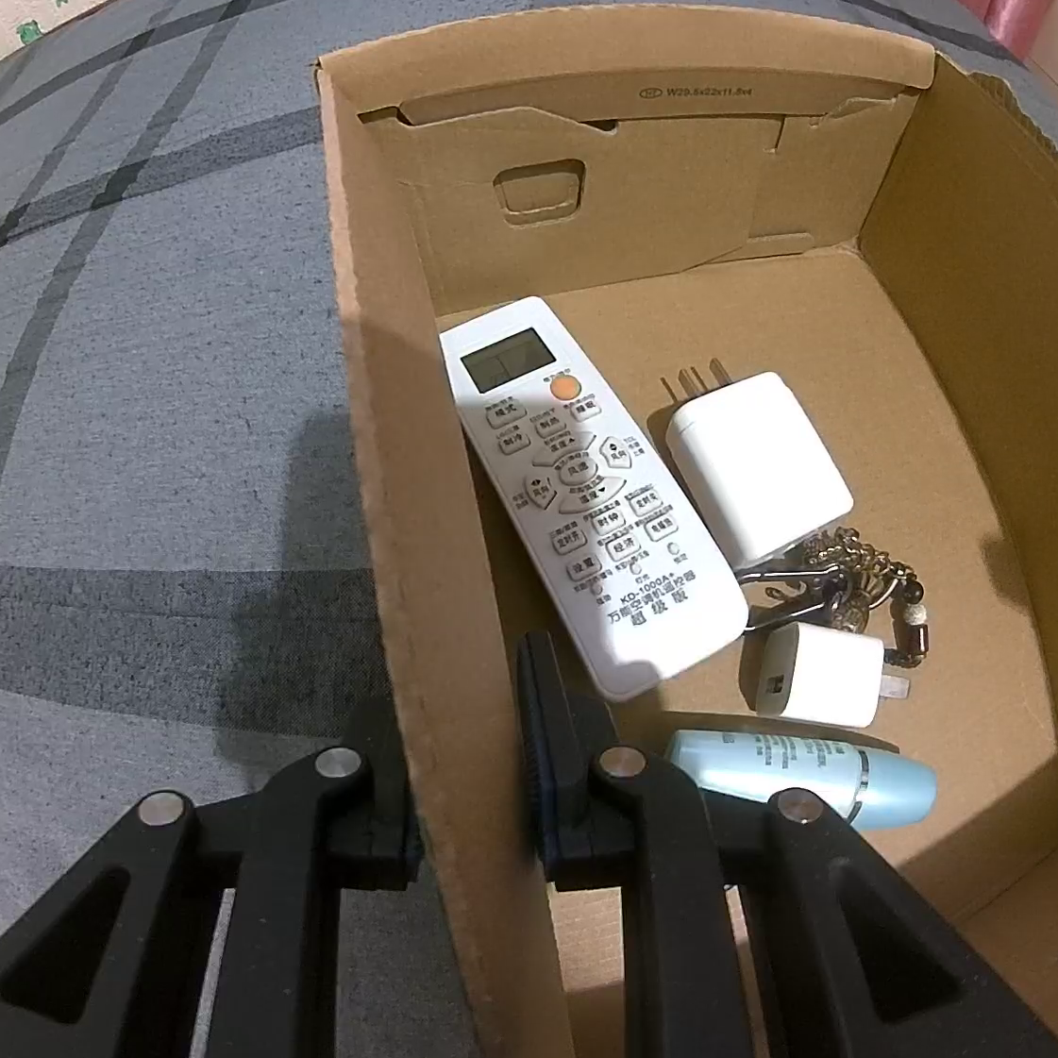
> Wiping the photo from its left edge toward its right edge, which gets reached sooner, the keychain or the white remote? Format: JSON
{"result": "the white remote"}
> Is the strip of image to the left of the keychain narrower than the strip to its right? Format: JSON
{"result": "no"}
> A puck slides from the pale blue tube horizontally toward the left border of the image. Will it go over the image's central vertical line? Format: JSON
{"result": "yes"}
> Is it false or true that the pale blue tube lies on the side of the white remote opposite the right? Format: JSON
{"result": "false"}
